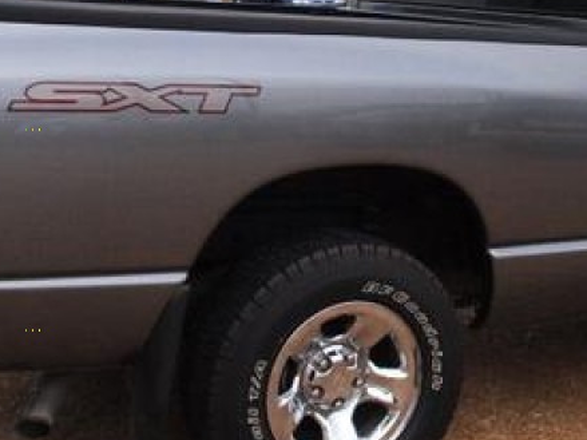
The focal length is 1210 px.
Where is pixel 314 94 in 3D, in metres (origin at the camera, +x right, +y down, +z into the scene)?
(0.06, -0.32, 3.12)

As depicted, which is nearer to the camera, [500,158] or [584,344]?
[500,158]

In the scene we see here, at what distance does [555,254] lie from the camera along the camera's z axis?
3563mm

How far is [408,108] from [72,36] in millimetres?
896

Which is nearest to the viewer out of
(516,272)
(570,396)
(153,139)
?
(153,139)

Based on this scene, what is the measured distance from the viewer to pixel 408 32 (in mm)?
3297

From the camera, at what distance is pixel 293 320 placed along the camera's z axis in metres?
3.18

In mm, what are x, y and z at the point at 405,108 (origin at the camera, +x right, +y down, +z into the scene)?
(300, -298, 3231)

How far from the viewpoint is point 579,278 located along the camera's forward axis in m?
3.64

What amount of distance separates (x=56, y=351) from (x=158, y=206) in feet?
1.45

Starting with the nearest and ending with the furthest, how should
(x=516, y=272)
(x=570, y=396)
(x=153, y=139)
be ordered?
(x=153, y=139), (x=516, y=272), (x=570, y=396)

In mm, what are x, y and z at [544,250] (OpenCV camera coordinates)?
(745, 93, 3547)

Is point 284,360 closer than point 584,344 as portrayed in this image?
Yes

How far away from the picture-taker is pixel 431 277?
3.36 m

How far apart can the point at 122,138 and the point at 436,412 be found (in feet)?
4.00

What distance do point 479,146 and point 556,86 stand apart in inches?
12.5

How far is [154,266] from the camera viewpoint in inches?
120

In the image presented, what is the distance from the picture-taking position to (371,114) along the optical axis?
10.4 feet

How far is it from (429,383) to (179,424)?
113 centimetres

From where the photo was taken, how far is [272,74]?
10.0 feet

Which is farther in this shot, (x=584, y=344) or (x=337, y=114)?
(x=584, y=344)

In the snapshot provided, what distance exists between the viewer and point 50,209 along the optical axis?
9.52 ft

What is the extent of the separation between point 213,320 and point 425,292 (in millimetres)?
587
